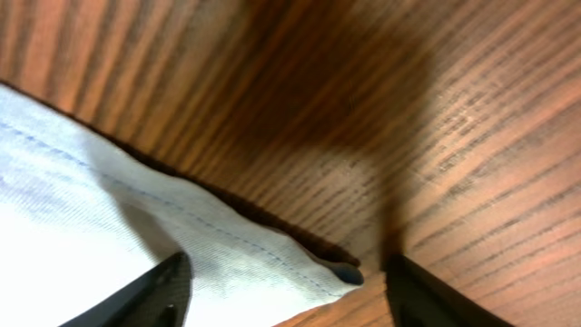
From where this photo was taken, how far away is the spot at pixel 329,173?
0.074 m

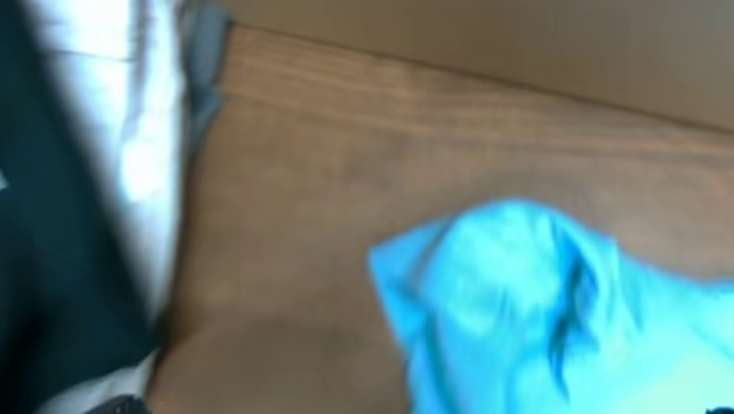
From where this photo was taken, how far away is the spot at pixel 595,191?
0.311 m

